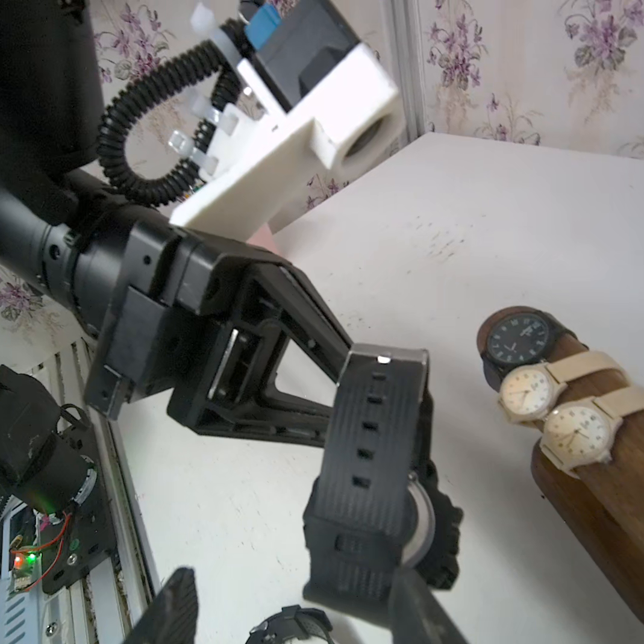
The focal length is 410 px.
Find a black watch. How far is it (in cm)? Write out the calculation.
Pixel: (525, 335)
Edges: (505, 317), (534, 363)
Size in pixels = sqrt((534 - 505)^2 + (363 - 317)^2) = 54 px
True size ≈ 3.8 cm
Depth = focal length * true size / size in pixels = 410 * 3.8 / 54 = 28.9 cm
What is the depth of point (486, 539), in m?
0.284
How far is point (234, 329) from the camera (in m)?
0.149
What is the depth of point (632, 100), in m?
0.506
